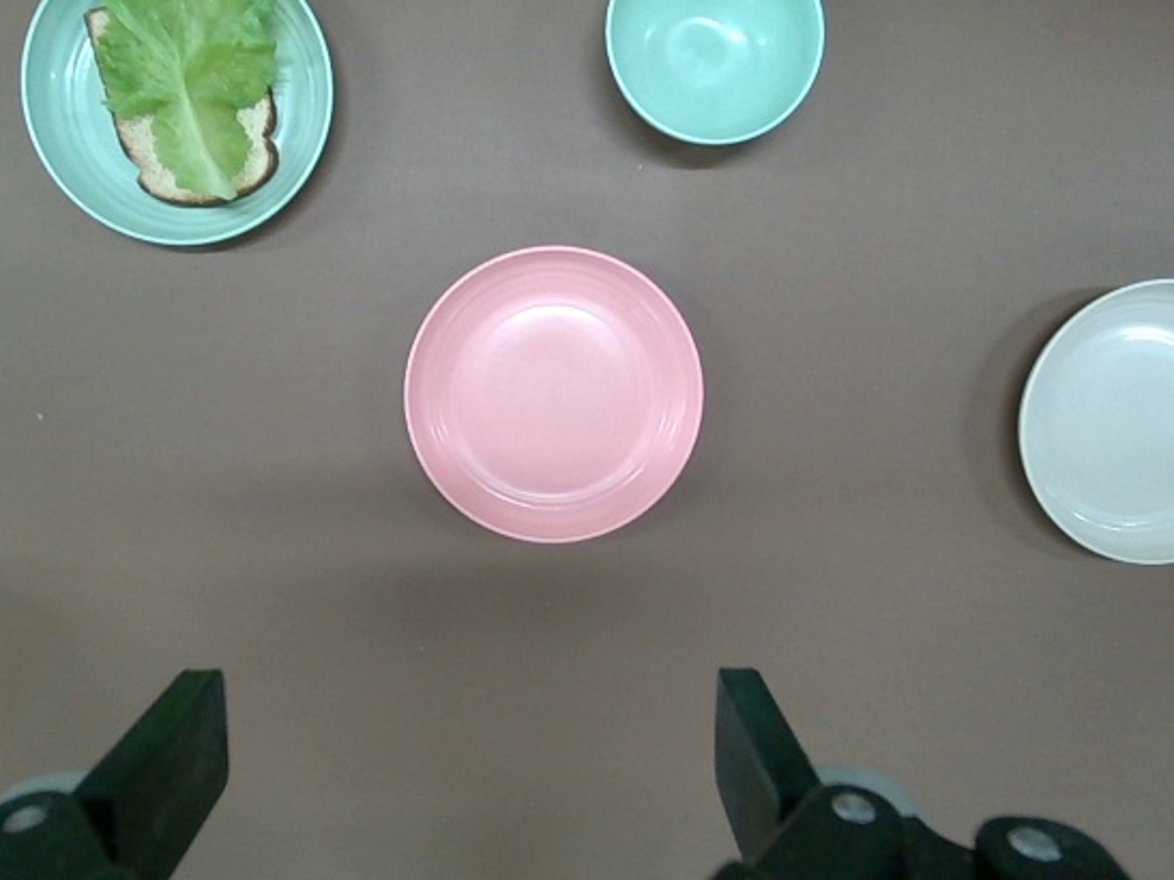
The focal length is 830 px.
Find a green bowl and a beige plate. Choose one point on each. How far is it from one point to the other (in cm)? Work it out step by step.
Green bowl: pixel (713, 26), depth ≈ 54.5 cm
Beige plate: pixel (1125, 417), depth ≈ 57.0 cm
Offset across the image ≈ 39.0 cm
Depth offset = 57.0 - 54.5 = 2.5 cm
Total distance = √(offset across the image² + depth offset²) = √(39.0² + 2.5²) = 39.1 cm
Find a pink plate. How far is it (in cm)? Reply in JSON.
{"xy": [556, 393], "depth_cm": 57.3}
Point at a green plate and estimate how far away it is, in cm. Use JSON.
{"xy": [59, 89], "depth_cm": 53.9}
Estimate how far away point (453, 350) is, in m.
0.565
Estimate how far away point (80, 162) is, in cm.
54.3
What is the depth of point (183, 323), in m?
0.567
